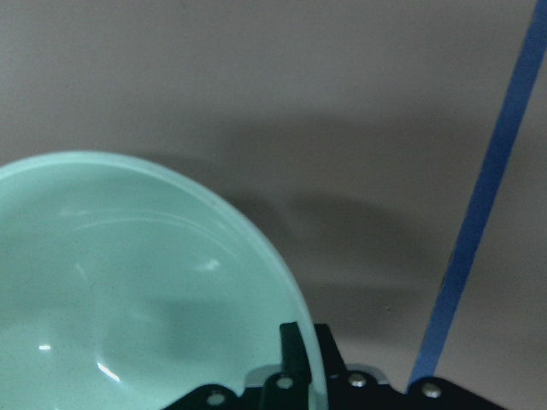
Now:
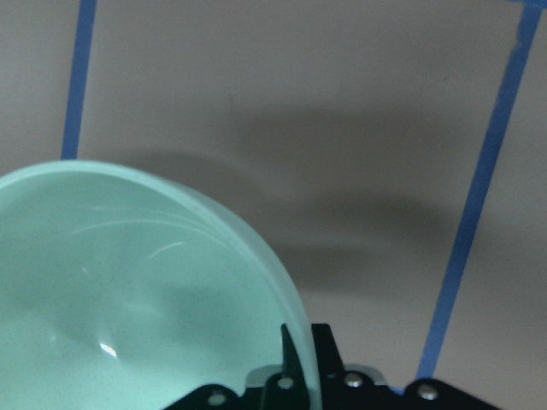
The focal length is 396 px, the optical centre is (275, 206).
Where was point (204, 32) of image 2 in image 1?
out of view
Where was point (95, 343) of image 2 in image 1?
out of view
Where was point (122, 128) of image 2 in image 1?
[40, 38]
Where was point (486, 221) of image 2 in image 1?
[511, 179]
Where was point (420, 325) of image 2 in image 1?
[419, 314]
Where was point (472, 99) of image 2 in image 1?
[499, 13]
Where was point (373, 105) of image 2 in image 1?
[369, 16]
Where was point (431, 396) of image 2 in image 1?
on the gripper
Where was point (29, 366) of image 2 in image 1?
out of view
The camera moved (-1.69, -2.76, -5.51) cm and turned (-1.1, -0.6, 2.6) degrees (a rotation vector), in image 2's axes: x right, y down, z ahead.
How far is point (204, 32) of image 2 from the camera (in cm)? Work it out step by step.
Match in image 1: out of view, so can't triangulate
Estimated depth ≈ 21.6 cm
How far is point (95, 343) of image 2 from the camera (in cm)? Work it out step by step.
Match in image 1: out of view, so can't triangulate
Estimated depth ≈ 17.5 cm
